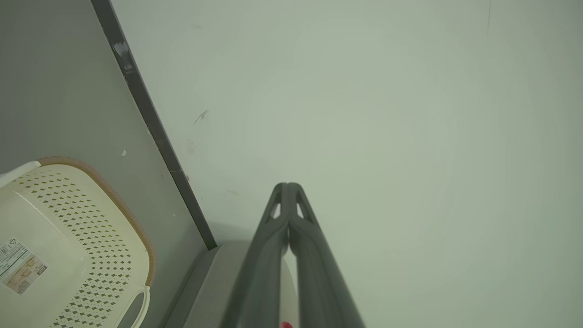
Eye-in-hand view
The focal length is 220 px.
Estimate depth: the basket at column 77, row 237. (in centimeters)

Roughly 39.3 centimeters from the viewpoint.

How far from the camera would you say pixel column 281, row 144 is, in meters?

Maybe 0.607 meters.

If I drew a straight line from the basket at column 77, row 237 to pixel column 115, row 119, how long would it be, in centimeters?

Looks like 27.7 centimeters.

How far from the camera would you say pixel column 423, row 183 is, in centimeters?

Somewhere near 59.7 centimeters.

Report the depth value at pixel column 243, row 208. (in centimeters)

That's 73.8 centimeters.

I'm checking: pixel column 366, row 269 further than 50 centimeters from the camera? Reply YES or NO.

YES.

